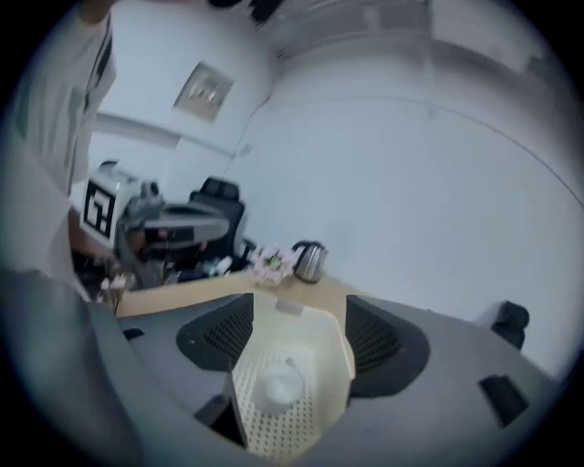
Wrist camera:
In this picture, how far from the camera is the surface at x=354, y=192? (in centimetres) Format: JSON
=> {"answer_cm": 83.4}
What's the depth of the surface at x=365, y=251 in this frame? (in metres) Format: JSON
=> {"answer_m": 0.772}
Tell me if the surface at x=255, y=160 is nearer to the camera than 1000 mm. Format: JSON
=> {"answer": false}
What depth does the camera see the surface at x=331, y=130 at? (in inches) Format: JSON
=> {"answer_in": 37.1}
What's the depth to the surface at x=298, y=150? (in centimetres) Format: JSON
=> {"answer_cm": 111.5}
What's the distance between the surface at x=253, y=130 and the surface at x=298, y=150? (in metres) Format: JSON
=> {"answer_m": 0.914}
